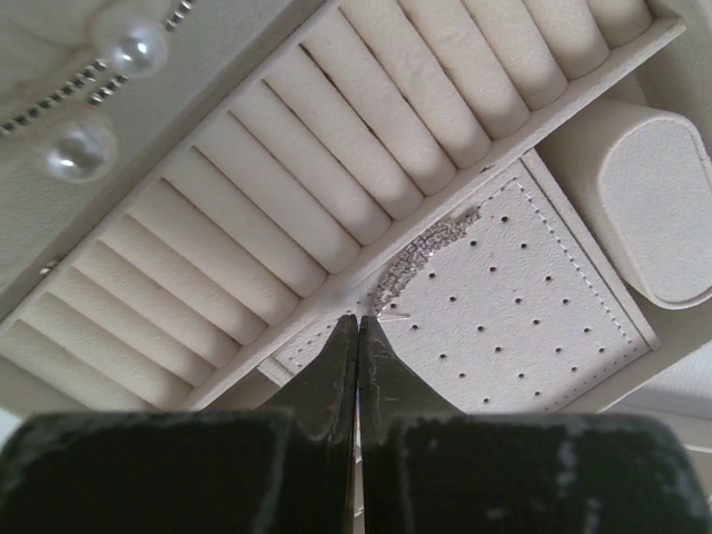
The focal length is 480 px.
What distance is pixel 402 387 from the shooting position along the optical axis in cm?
8.8

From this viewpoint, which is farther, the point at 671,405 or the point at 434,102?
the point at 671,405

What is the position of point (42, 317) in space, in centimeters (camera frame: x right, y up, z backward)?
(-10.0, -1.6, -15.3)

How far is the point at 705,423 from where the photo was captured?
12.08 inches

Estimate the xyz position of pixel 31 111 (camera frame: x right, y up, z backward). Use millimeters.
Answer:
(-54, 26, -80)

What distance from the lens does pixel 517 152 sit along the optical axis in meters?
0.136

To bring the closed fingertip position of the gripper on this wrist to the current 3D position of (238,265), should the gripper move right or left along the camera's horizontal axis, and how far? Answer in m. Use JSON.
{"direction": "left", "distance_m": 0.038}

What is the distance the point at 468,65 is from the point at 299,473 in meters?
0.122

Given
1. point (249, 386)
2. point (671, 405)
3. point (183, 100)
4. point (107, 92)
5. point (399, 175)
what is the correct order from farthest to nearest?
point (671, 405) > point (249, 386) > point (399, 175) > point (183, 100) > point (107, 92)

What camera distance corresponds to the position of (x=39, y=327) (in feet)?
0.506

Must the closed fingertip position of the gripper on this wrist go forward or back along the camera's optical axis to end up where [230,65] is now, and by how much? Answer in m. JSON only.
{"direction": "back", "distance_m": 0.034}

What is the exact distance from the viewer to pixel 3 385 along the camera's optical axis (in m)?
0.152

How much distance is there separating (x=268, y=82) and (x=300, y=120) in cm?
1.3

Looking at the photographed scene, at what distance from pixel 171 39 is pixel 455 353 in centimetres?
12.8

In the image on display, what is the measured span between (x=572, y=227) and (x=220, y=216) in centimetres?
11.0

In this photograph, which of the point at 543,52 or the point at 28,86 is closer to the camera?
the point at 28,86

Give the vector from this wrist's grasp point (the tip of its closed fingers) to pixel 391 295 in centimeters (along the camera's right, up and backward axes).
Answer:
(1.0, 0.9, -0.7)

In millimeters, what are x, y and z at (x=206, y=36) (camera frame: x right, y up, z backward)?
(-35, 54, -112)

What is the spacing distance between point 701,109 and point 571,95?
0.144 ft

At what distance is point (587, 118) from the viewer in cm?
13.9

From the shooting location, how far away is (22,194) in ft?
0.410

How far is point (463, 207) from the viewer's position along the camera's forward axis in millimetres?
145

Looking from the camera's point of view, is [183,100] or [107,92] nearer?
[107,92]

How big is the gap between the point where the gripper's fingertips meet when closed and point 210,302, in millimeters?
50

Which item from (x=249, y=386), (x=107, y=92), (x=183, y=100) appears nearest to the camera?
(x=107, y=92)

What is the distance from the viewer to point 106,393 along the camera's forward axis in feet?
0.549

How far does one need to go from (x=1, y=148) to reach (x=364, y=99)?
0.086 meters
